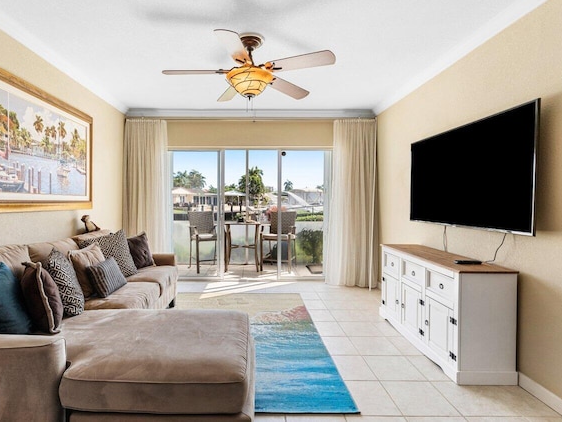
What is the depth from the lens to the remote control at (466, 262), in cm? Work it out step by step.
Edges: (454, 262), (482, 262)
Real span parallel to the image plane ≈ 20.9 cm
Span in the image = 482 − 454 = 28 px
Focal length ≈ 370 px
Distance from the camera = focal length × real span ÷ span in the image = 370 × 20.9 ÷ 28 = 276.2 cm
